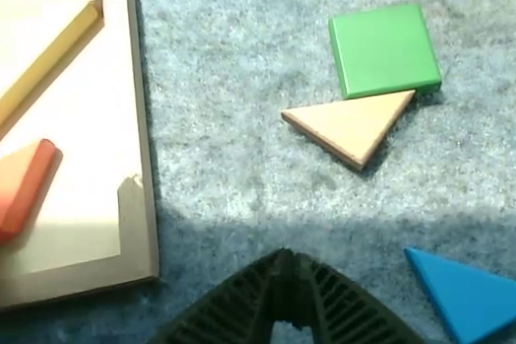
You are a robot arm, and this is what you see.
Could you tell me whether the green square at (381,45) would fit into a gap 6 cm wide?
Yes.

